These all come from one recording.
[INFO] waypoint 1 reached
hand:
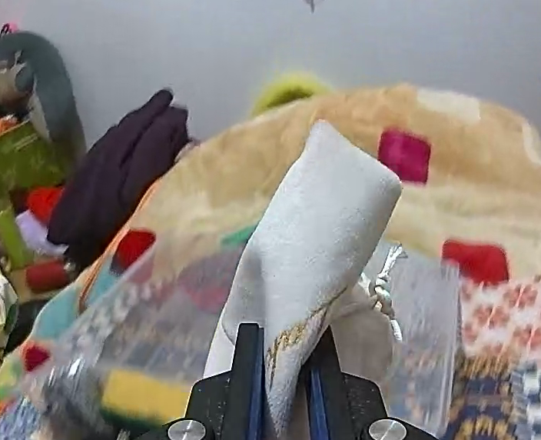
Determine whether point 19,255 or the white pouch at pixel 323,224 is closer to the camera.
the white pouch at pixel 323,224
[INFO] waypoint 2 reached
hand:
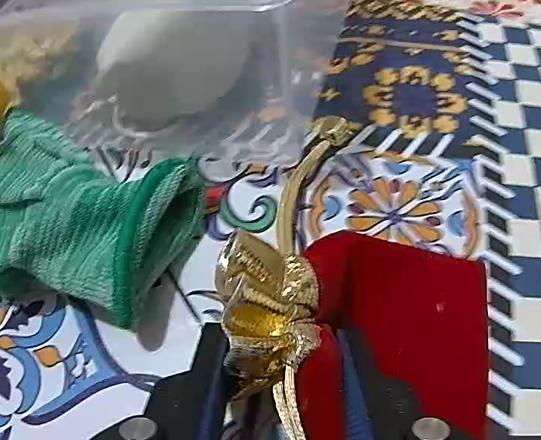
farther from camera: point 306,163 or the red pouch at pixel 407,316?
point 306,163
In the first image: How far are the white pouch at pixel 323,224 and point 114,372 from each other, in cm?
21.7 cm
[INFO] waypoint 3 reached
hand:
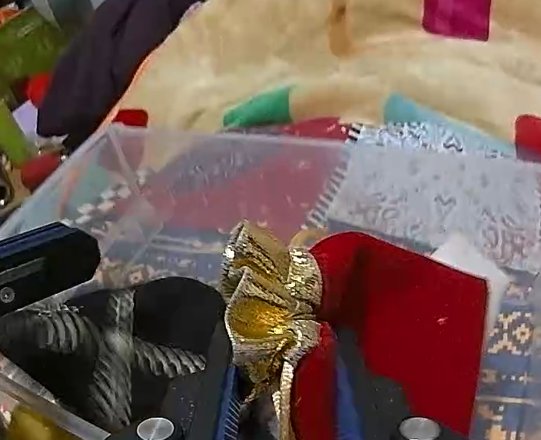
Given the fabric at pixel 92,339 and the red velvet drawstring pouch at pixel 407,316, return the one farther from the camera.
the fabric
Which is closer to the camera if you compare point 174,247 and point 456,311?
point 456,311
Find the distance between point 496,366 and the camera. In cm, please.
18.7 cm
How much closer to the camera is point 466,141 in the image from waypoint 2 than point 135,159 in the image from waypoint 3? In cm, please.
10.2 cm
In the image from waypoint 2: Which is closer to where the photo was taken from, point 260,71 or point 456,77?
point 260,71
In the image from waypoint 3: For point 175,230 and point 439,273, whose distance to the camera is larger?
point 175,230
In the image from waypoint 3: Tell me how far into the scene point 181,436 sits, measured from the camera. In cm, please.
7.5 cm
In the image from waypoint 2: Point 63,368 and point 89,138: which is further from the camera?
point 89,138
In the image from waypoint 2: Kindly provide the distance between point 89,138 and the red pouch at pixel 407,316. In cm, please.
14.6 cm
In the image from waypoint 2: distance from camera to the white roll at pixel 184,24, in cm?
12.5 cm
